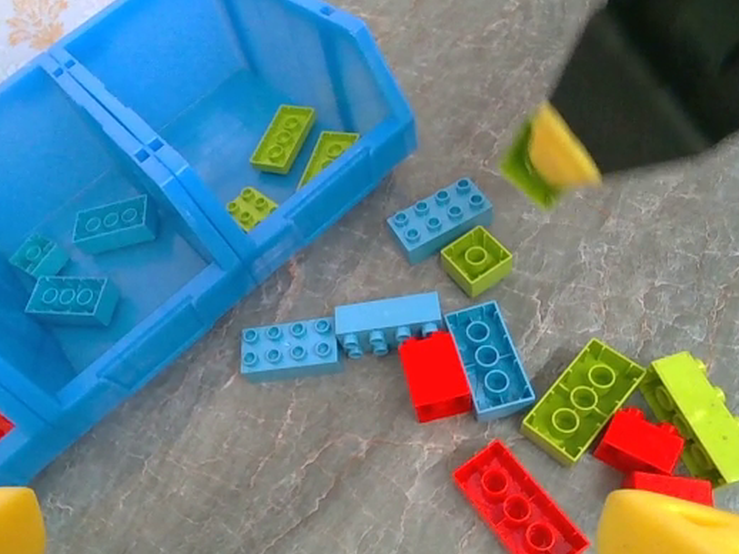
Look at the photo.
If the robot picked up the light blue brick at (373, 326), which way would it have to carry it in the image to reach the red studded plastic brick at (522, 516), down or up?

down

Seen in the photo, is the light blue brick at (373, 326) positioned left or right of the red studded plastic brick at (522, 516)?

left

